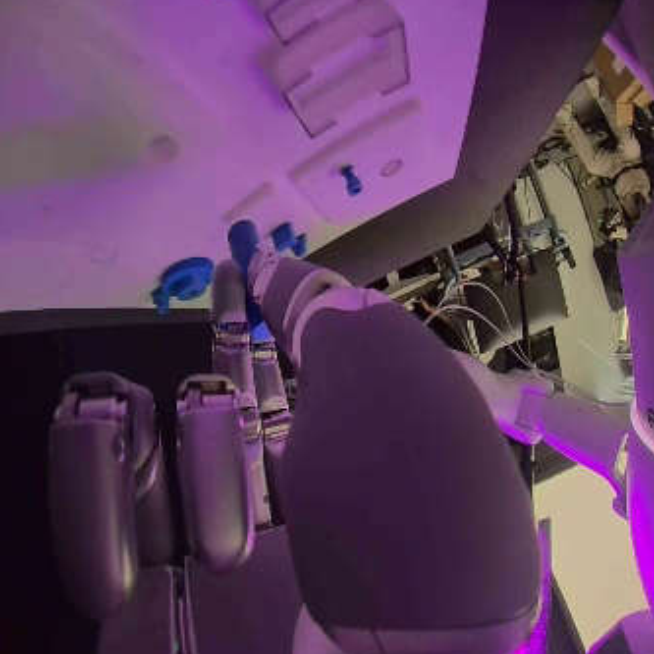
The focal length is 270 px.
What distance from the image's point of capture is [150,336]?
37.7 centimetres

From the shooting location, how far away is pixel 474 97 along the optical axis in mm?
183

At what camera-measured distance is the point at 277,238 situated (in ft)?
0.84

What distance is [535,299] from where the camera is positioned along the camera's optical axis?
1181 millimetres

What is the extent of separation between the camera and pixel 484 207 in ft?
1.52

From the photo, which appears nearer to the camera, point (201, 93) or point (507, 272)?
point (201, 93)

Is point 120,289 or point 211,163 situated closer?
point 211,163

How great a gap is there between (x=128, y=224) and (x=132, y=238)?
1.8 cm

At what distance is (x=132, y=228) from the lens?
0.17 m

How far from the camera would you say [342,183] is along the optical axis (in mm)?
234

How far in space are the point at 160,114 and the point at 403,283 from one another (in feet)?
5.32

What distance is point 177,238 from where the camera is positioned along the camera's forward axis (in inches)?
8.17

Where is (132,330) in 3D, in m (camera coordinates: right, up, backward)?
(-0.301, 0.003, -0.344)

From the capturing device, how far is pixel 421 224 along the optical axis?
0.45 meters

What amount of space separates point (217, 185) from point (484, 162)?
327mm

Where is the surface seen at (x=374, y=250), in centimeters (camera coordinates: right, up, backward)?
(8.7, 11.5, -48.2)

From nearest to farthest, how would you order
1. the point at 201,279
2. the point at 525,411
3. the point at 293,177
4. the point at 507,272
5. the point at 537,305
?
1. the point at 293,177
2. the point at 201,279
3. the point at 525,411
4. the point at 507,272
5. the point at 537,305

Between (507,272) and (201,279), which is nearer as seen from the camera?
(201,279)

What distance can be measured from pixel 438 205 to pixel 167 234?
1.224 feet

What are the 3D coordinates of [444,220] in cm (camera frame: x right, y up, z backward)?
(22.1, 16.4, -46.3)

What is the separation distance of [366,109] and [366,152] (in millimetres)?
36

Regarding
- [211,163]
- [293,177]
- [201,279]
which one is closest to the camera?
[211,163]

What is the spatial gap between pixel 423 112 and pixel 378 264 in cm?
38.9
